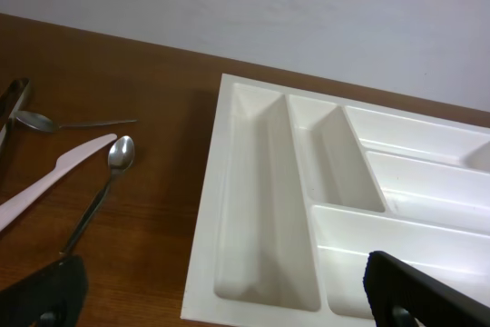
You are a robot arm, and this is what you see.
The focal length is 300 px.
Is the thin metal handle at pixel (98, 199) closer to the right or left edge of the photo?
left
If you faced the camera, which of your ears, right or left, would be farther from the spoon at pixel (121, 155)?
left
